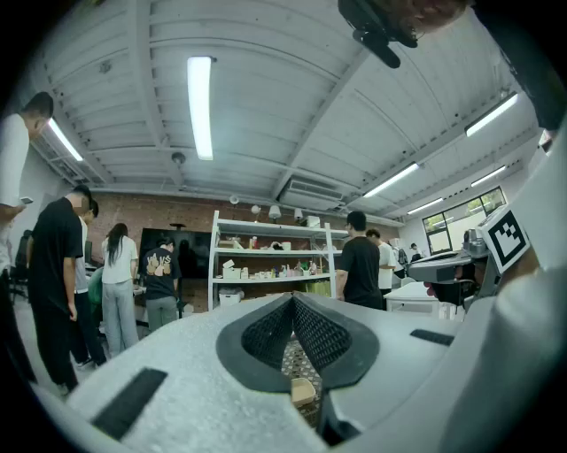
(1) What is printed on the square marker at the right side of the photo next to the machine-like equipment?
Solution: The square marker has a black and white blocky pattern on it.
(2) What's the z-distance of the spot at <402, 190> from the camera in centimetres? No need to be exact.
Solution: 285 cm, roughly.
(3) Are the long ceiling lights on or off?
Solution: The ceiling lights are on.
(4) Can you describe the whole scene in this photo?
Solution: A wide fisheye view shows a gripper with dark, textured fingers in a bright indoor workspace. Several people stand around the room, with a set of shelves holding small items in front of a brick wall. Long lights hang from a pale ceiling, and there are windows on the right.
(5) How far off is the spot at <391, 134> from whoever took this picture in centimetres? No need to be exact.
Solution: It's roughly 142 cm from the lens.
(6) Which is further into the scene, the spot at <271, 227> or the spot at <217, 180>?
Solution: The more distant is the spot at <217, 180>.
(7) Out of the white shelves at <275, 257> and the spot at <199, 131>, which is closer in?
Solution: The nearer one is the spot at <199, 131>.
